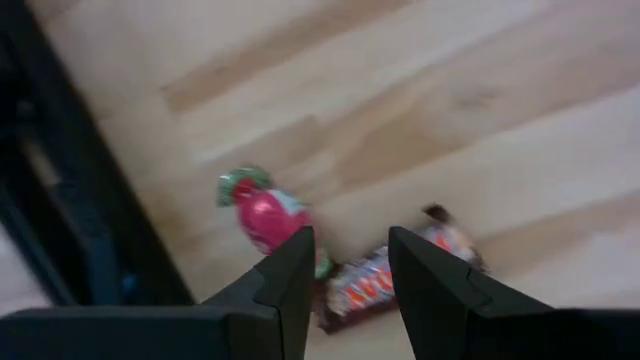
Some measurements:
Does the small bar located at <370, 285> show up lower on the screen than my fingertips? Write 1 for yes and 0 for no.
1.
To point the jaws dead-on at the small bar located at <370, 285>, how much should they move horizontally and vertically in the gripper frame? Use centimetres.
To center the small bar located at <370, 285> on the tool axis, the gripper moves 1.3 cm right and 4.6 cm down.
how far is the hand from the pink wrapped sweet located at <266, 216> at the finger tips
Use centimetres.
Measured from the fingertips, the pink wrapped sweet located at <266, 216> is 6.3 cm away.
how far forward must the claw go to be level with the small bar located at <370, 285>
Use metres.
The approach-axis offset between the TCP and the small bar located at <370, 285> is 0.036 m.
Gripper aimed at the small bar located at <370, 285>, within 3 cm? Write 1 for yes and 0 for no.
0
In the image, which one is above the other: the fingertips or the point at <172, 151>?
In the image, the point at <172, 151> is above the fingertips.
